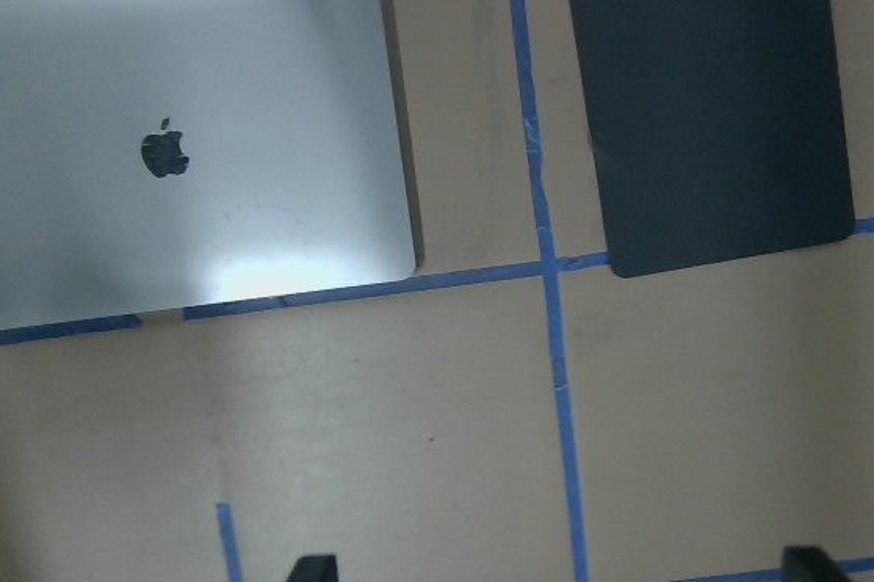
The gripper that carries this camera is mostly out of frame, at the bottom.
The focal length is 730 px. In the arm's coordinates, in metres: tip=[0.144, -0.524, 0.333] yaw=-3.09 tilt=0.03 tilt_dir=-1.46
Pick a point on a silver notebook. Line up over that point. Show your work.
Silver notebook: at (199, 132)
Where the gripper would land: (524, 358)
Error right in the image ≈ -0.204 m
Error up in the image ≈ 0.153 m
Image right, in the arm's axes = (cos(yaw), sin(yaw)) = (cos(-3.09), sin(-3.09)) = (-0.999, -0.052)
Image up, in the arm's axes = (-sin(yaw), cos(yaw)) = (0.052, -0.999)
Move = error right * image right + error up * image up = -0.204 * (-0.999, -0.052) + 0.153 * (0.052, -0.999) = (0.212, -0.142) m
Goal = tip + move = (0.144, -0.524) + (0.212, -0.142) = (0.356, -0.666) m
Distance to move = sqrt(0.212^2 + (-0.142)^2) = 0.255 m
Lined up before moving (within 0.02 m)? 0.255 >= 0.02, so no
